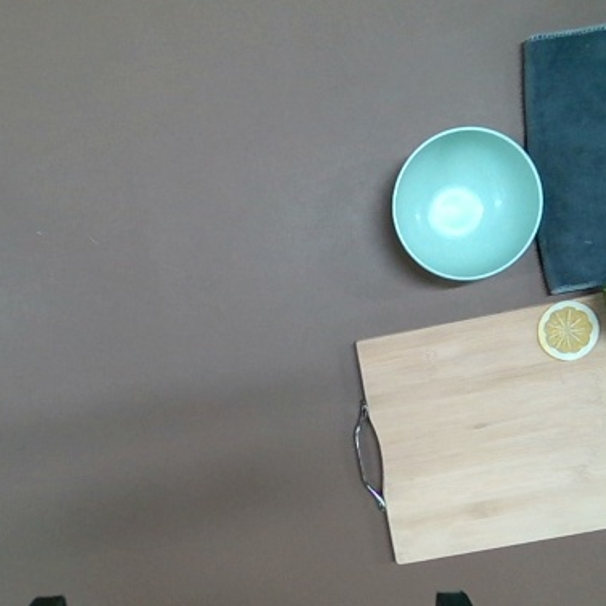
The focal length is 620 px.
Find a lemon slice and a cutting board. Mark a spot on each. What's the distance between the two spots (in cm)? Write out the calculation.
Lemon slice: at (569, 327), depth ≈ 60.2 cm
Cutting board: at (497, 431), depth ≈ 62.1 cm
Difference in the image plane ≈ 12.2 cm
Depth difference = 62.1 − 60.2 = 1.9 cm
Total distance = √(difference in the image plane² + depth difference²) = √(12.2² + 1.9²) = 12.3 cm
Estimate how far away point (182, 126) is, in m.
0.599
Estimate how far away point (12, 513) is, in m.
0.659
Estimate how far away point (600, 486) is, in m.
0.625
